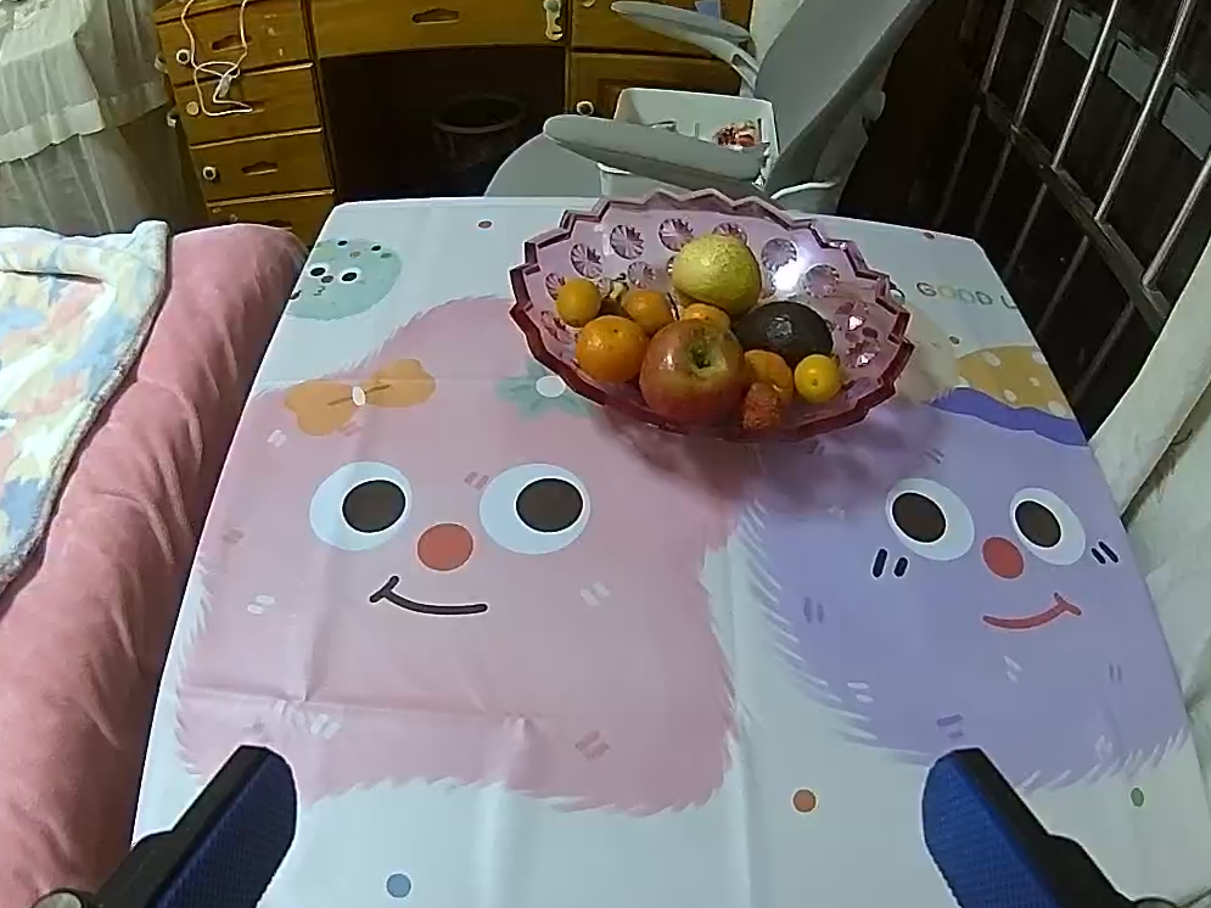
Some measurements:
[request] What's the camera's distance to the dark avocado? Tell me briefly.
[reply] The range from the camera to the dark avocado is 48.1 centimeters.
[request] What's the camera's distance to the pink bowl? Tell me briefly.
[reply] The range from the camera to the pink bowl is 55.7 centimeters.
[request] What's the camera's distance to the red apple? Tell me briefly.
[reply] The range from the camera to the red apple is 43.0 centimeters.
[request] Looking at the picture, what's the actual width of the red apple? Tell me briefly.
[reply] The width across the red apple works out to 6.3 centimeters.
